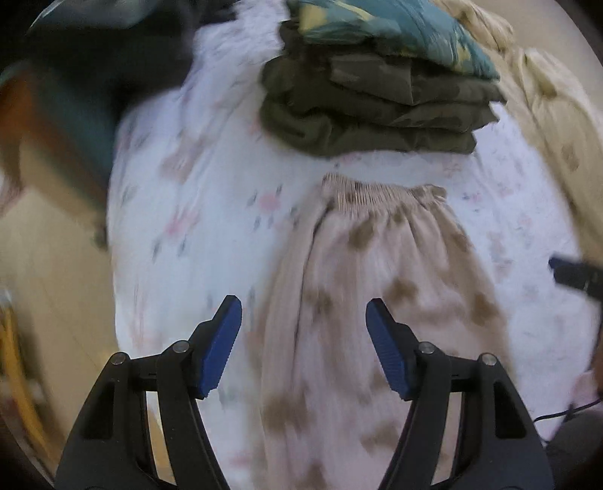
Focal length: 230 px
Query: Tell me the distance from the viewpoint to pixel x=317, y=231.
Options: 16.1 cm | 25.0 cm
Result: 16.1 cm
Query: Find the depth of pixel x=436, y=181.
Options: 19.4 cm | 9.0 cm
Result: 19.4 cm
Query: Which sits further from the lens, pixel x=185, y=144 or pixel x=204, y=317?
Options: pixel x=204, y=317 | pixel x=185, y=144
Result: pixel x=185, y=144
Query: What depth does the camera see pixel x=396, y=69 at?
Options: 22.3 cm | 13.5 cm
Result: 13.5 cm
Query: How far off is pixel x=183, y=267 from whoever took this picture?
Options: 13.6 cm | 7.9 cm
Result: 13.6 cm
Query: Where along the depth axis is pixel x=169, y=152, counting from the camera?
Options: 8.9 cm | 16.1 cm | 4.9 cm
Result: 16.1 cm
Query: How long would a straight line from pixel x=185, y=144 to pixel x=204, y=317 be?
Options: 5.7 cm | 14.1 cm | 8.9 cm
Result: 14.1 cm
